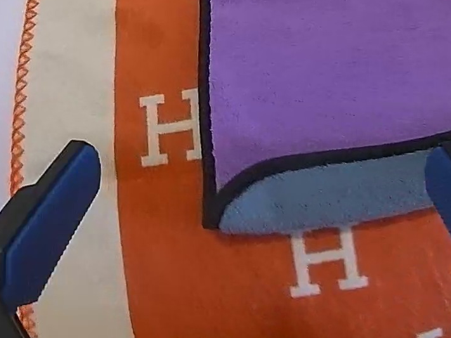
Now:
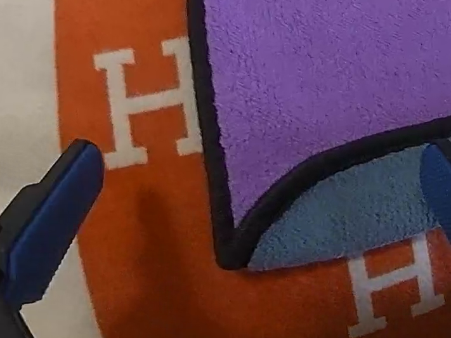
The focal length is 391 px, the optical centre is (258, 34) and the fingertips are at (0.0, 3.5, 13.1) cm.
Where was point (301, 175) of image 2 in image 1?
[252, 172]
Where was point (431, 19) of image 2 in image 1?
[361, 79]
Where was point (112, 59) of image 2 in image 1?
[150, 100]
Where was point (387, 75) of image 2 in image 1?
[321, 115]
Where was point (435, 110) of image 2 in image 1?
[352, 141]
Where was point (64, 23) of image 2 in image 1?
[119, 76]
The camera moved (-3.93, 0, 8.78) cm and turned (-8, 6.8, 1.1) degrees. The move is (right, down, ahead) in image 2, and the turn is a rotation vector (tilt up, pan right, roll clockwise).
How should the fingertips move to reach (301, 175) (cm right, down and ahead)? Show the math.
In image 1: (252, 172)
Lens distortion: small
Corrected for the turn = (252, 172) rotated by (8, -6.8, -1.1) degrees = (208, 114)
Shift in x = 208 - 301 = -93 px
Pixels from centre = 208 - 258 = -50 px
Depth = (focal length * move right - pixels from centre * move ahead) / shift = (391 * (-3.93) - (-50) * 8.78) / (-93) = (-1536.63 - (-439)) / (-93) = -1097.63 / (-93) = 11.8 cm
Right of the camera: about 1.4 cm
Down from the camera: about 4.5 cm
Offset = (right, down, depth) - fingertips = (1.4, 4.5, 11.8) - (0.0, 3.5, 13.1) = (1.4, 1.0, -1.3) cm
If I closed now, would that point be between the fingertips? yes
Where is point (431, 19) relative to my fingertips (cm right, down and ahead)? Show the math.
In image 1: (361, 79)
Lens distortion: noticeable, but triangulation still works here
Corrected for the turn = (361, 79) rotated by (8, -6.8, -1.1) degrees = (312, 22)
Shift in x = 312 - 431 = -119 px
Pixels from centre = 312 - 258 = 54 px
Depth = (focal length * move right - pixels from centre * move ahead) / shift = (391 * (-3.93) - 54 * 8.78) / (-119) = (-1536.63 - 474.12) / (-119) = -2010.75 / (-119) = 16.9 cm
Right of the camera: about 8.0 cm
Down from the camera: about -0.7 cm
Offset = (right, down, depth) - fingertips = (8.0, -0.7, 16.9) - (0.0, 3.5, 13.1) = (8.0, -4.2, 3.8) cm
If I closed now, would that point be between the fingertips? no
